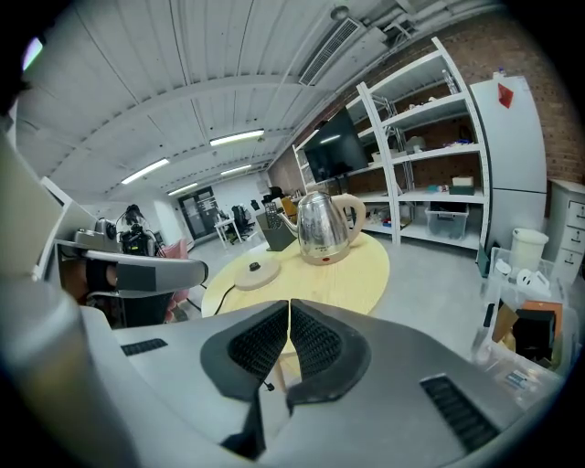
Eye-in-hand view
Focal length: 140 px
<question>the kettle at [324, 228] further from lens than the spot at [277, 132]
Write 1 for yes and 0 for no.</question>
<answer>0</answer>
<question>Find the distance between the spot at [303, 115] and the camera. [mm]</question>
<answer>3088 millimetres</answer>
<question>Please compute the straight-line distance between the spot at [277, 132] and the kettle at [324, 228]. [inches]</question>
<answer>173.2 inches</answer>
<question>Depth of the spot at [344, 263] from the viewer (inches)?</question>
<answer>13.9 inches</answer>
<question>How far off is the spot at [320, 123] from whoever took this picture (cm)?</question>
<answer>166.7 centimetres</answer>
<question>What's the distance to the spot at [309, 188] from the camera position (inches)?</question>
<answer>153.8 inches</answer>
